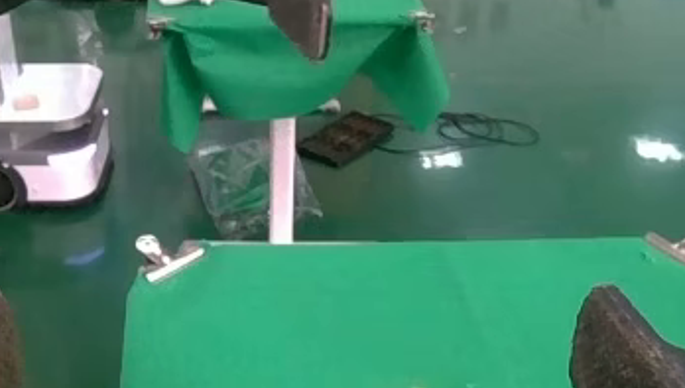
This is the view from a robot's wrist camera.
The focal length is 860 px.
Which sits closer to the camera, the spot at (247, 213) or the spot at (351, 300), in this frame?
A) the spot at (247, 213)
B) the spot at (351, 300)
B)
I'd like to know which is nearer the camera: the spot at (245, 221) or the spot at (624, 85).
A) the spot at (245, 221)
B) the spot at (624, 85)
A)
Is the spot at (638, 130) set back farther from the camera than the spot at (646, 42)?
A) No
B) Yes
A)
